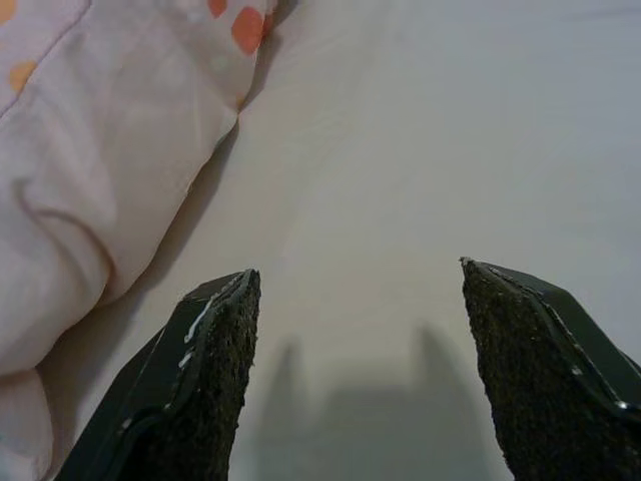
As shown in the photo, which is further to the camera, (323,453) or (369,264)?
(369,264)

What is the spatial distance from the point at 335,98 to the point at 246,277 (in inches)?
8.10

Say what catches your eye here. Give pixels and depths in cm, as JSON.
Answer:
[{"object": "pillow", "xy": [90, 170], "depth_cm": 17.9}]

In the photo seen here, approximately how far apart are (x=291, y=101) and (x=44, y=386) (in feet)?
0.743

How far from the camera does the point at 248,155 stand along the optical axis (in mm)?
269

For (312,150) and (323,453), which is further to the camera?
(312,150)

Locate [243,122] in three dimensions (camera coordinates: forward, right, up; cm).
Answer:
(29.1, -5.7, 8.4)

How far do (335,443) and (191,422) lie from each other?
105 mm

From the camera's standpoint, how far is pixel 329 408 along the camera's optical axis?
0.164 m

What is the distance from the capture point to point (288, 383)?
17.5 centimetres

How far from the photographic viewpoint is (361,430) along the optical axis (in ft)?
0.506

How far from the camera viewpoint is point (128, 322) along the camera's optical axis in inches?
8.65

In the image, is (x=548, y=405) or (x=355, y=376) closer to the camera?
(x=548, y=405)

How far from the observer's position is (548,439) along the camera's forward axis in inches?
2.69

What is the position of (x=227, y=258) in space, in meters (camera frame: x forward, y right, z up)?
(0.225, -0.053, -0.009)

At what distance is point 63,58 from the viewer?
178 millimetres

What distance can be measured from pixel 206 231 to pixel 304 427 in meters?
0.127

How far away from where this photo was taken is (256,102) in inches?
11.84
